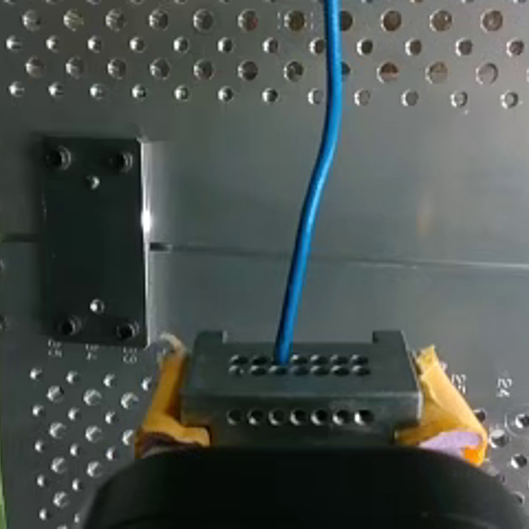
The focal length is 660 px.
What is the maximum extent of the black bolted plate at pixel x=91, y=236? Round it.
=> around 0.10 meters
What's the distance to the black bolted plate at pixel x=91, y=236 from the camera position? Round it.
=> around 0.32 meters
